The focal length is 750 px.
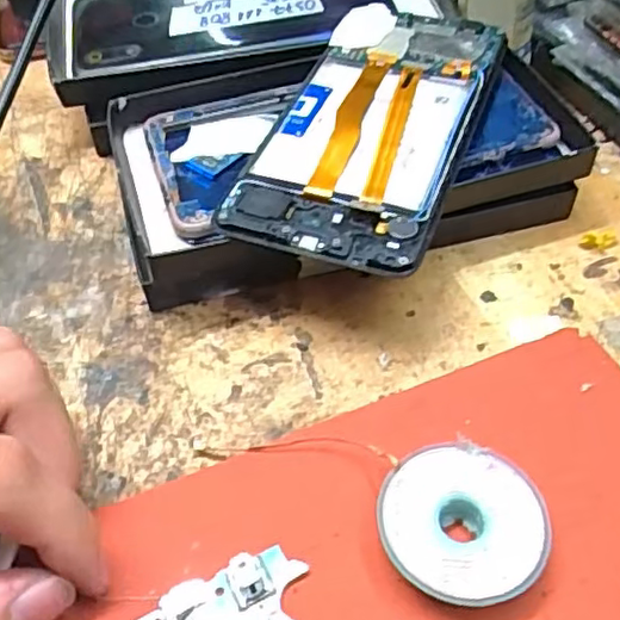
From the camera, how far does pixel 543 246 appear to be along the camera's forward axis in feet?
0.957

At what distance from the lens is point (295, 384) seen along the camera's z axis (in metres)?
0.256

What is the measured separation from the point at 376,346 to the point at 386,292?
2.6 centimetres

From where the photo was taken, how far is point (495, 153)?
0.941ft

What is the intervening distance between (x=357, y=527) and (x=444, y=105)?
0.526ft

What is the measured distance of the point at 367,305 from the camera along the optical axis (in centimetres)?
27.7

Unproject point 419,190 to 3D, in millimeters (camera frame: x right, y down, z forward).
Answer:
(38, -42, 259)

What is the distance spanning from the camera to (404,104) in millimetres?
287

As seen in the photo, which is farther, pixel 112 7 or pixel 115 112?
pixel 112 7

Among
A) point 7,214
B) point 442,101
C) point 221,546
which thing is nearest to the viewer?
point 221,546

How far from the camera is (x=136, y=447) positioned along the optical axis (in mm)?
242

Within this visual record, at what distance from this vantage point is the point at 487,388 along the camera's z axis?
24.5 centimetres

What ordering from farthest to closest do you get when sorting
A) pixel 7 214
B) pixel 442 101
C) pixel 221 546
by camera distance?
1. pixel 7 214
2. pixel 442 101
3. pixel 221 546

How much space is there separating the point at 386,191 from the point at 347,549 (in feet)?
0.384

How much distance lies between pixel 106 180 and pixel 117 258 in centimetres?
5.0

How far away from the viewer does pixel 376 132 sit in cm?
27.3

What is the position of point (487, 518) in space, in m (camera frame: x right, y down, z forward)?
(0.048, 0.056, 0.205)

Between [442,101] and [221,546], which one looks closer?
[221,546]

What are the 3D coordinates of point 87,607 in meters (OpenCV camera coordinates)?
(-0.060, 0.080, 0.202)

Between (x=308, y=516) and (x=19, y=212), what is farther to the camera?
(x=19, y=212)

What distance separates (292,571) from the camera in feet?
0.680

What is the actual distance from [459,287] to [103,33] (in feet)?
0.663

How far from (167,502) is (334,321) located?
0.293ft
